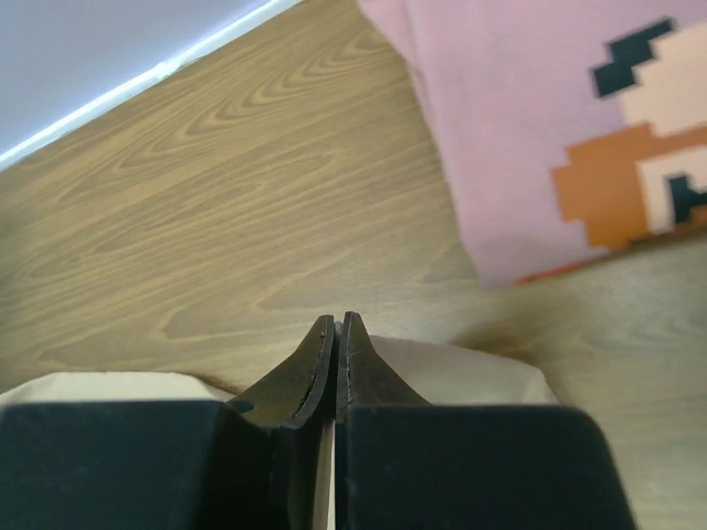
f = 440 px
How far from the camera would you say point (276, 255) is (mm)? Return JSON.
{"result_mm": 338}

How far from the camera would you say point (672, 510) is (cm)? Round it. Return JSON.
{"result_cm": 22}

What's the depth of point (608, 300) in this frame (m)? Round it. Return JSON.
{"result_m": 0.24}

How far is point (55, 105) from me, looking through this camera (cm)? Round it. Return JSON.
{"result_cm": 45}

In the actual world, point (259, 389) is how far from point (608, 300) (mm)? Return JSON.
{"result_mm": 221}

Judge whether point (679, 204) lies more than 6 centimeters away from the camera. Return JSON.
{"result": true}

